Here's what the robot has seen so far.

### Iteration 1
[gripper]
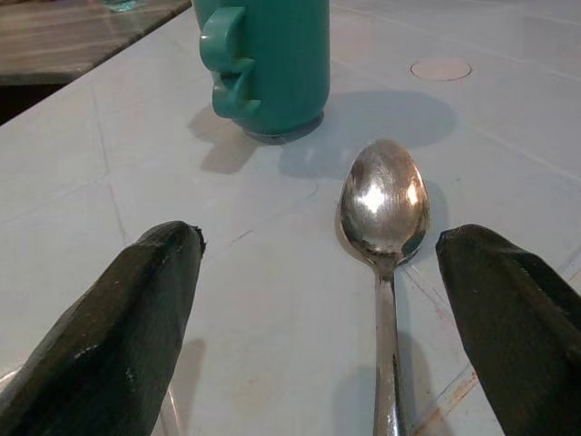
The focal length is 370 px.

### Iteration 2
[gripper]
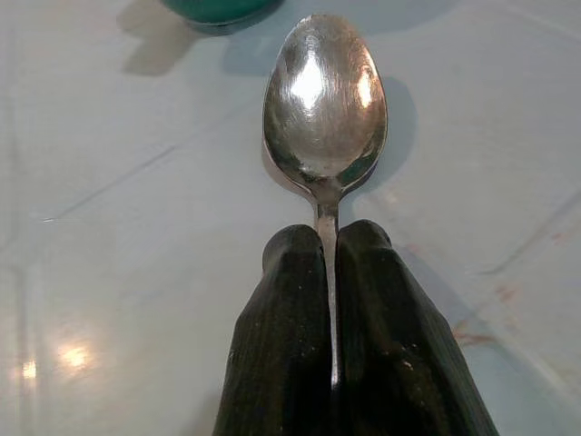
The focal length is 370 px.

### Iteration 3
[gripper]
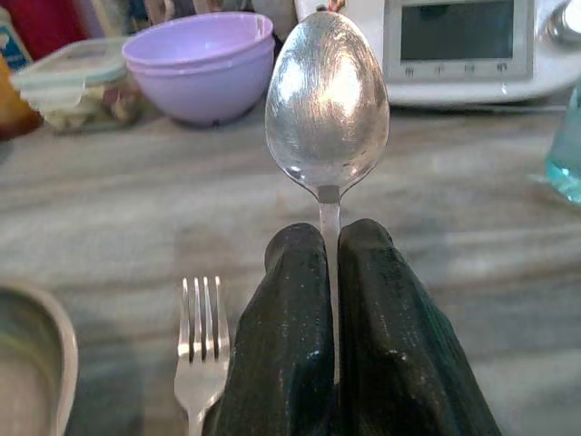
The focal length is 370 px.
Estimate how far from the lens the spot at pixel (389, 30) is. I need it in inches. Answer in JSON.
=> {"value_in": 12.3}
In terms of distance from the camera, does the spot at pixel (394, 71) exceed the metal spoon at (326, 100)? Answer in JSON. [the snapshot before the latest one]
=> {"value": true}
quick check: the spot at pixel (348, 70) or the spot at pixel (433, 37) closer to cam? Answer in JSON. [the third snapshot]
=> {"value": "spot at pixel (348, 70)"}
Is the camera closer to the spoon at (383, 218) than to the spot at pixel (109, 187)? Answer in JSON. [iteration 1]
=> {"value": true}
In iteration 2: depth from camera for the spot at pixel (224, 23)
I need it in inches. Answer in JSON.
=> {"value_in": 7.1}
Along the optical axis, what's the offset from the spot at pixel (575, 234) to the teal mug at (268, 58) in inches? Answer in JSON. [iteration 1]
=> {"value_in": 1.4}
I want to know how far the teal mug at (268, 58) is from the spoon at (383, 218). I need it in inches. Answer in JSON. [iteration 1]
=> {"value_in": 4.1}
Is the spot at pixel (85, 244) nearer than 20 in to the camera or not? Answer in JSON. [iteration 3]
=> {"value": true}
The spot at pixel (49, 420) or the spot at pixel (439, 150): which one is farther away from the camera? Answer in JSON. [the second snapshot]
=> {"value": "spot at pixel (439, 150)"}
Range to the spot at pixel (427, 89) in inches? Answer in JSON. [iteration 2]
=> {"value_in": 5.5}
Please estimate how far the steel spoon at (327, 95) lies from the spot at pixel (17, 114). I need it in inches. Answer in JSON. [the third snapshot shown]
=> {"value_in": 15.3}
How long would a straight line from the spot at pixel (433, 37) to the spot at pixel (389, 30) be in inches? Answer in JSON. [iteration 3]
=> {"value_in": 1.4}
